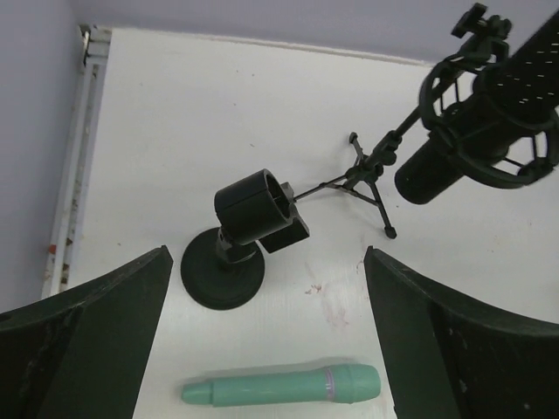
Suppose a fan blew on the mic @ <513, 100> from the side that faces the centre of the picture. Which way would it get pushed, right or left?
=> right
To separate the mic @ <513, 100> from the green microphone @ <346, 383> by inserting the gripper between them, on which side of the mic @ <513, 100> does it enter in the image, right or left?
=> left
From the camera's view, which way, right or left, would the green microphone @ <346, 383> need to slide to meet the gripper?
=> left
